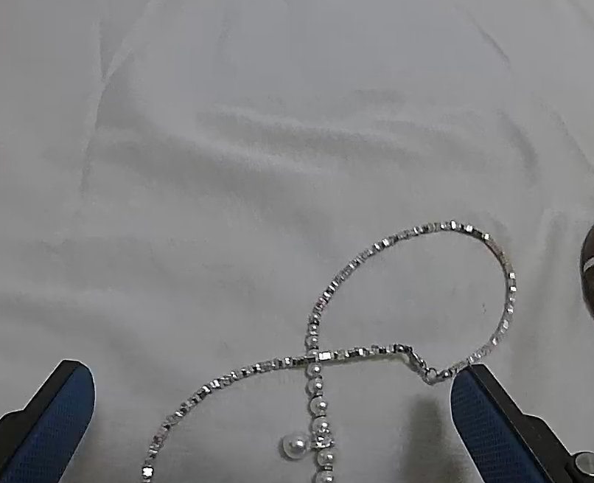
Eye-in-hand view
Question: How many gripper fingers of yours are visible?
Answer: Two fingers.

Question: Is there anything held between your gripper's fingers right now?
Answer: No, my gripper is open and isn't holding anything.

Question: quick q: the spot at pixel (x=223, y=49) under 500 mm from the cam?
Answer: Yep

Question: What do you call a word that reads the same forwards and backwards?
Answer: A palindrome.

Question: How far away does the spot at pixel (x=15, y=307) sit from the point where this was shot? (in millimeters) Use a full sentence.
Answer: Along the camera's viewing axis, the spot at pixel (x=15, y=307) is 149 mm out.

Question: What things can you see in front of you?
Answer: I can see a beaded necklace with pearls on a white cloth, my two gripper fingers, and part of a dark object at the right edge.

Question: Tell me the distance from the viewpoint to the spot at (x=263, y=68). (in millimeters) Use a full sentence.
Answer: The spot at (x=263, y=68) is at a depth of 233 mm.

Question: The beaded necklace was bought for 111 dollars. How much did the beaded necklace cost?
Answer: The beaded necklace cost 111 dollars.

